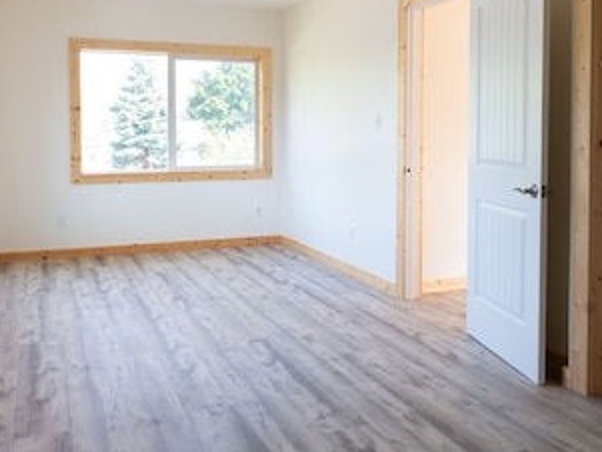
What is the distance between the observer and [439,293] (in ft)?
20.3

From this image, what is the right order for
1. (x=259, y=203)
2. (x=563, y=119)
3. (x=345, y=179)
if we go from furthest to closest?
1. (x=259, y=203)
2. (x=345, y=179)
3. (x=563, y=119)

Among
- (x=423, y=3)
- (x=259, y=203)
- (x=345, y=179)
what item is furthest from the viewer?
(x=259, y=203)

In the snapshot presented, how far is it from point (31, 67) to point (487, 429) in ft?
20.5

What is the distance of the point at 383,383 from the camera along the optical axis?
3893 millimetres

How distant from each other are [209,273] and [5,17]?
3.22 metres

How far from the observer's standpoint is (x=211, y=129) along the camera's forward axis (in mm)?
8652

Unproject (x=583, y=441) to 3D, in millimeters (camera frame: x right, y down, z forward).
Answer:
(1165, 887, 3065)

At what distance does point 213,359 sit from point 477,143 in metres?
1.99

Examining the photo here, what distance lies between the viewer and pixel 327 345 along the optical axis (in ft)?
15.2

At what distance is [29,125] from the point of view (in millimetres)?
7904

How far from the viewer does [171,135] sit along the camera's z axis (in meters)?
8.45

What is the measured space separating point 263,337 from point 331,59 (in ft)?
11.3

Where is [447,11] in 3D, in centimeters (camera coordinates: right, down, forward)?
(117, -170, 618)

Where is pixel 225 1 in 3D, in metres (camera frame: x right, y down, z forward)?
(-0.75, -2.26, 8.04)

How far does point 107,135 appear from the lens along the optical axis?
326 inches

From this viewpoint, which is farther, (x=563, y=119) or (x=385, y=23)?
(x=385, y=23)

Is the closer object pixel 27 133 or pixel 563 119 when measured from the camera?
pixel 563 119

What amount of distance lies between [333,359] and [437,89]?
2.76m

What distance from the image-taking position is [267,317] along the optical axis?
211 inches

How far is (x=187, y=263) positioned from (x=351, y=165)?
6.33 ft

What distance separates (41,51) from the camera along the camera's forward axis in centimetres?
790

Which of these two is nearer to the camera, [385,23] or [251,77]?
[385,23]
